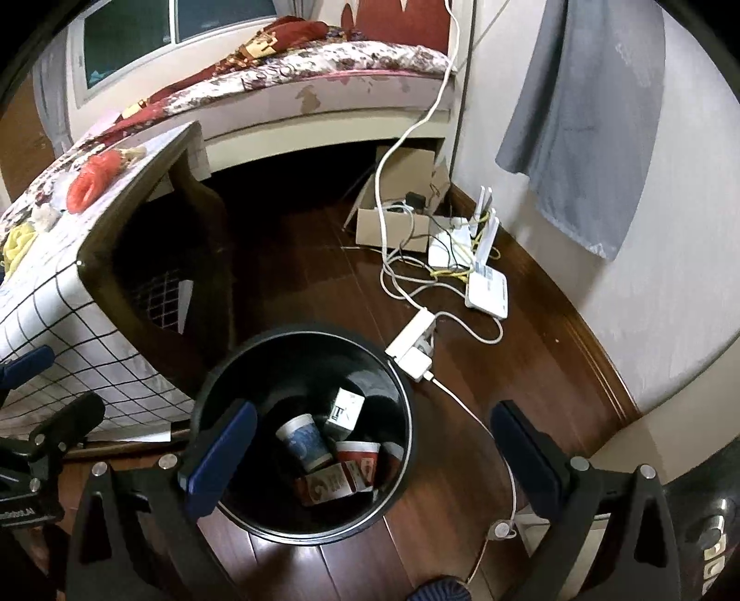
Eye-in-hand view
[request] Can you tell me whether the spot at pixel (382, 329) or the blue-and-white cup at pixel (305, 442) is closer to the camera?
[reply] the blue-and-white cup at pixel (305, 442)
[request] camera to the spot at pixel (364, 487) distance pls
Measure in centimetres.
[reply] 36.5 centimetres
[request] What distance separates the spot at pixel (293, 450) from the camera? Measure in centimetres.
[reply] 41.2 centimetres
[request] How far from the camera would you say the spot at pixel (411, 377) is? Measure in centimetres.
[reply] 51.2 centimetres
[request] Depth reading at the spot at pixel (460, 440)? Measure in centimetres.
[reply] 47.7 centimetres
